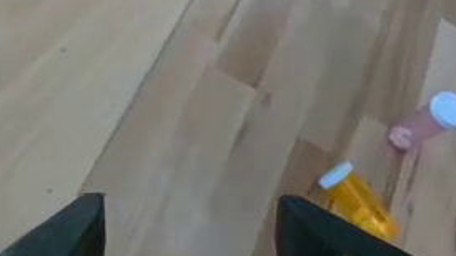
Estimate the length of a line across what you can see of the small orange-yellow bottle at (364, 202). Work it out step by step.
Real size: about 6.1 cm
Opposite edges: (321, 176), (391, 218)
Size in pixels = sqrt((391 - 321)^2 + (218 - 176)^2) = 82 px
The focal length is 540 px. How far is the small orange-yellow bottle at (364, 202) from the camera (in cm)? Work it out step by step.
Depth = focal length * real size / size in pixels = 540 * 6.1 / 82 = 40.2 cm
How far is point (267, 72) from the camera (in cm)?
43.5
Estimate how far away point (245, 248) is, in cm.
37.2
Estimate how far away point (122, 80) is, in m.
0.234
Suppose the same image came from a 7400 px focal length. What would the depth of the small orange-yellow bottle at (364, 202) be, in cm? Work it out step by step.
Depth = focal length * real size / size in pixels = 7400 * 6.1 / 82 = 550.5 cm
